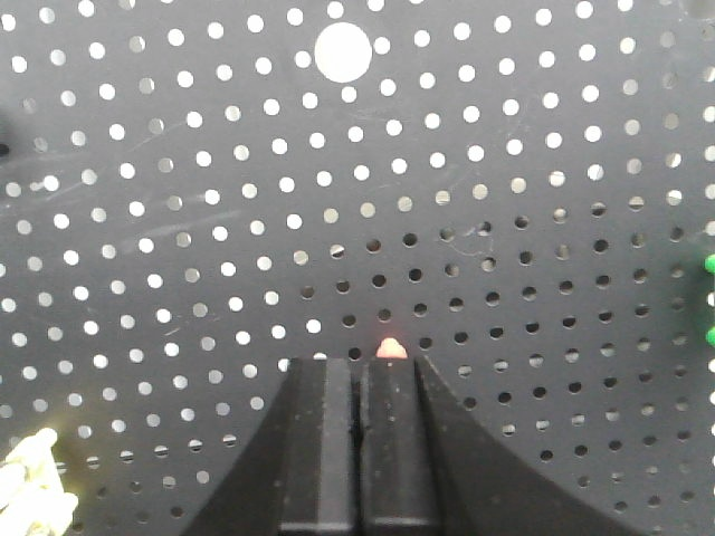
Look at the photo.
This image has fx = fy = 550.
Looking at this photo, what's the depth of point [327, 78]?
~0.222 meters
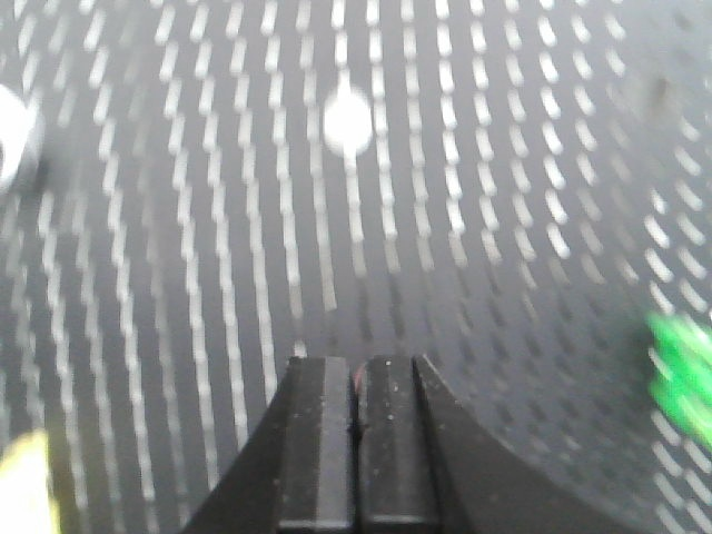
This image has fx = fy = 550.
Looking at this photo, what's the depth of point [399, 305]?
~0.267 meters
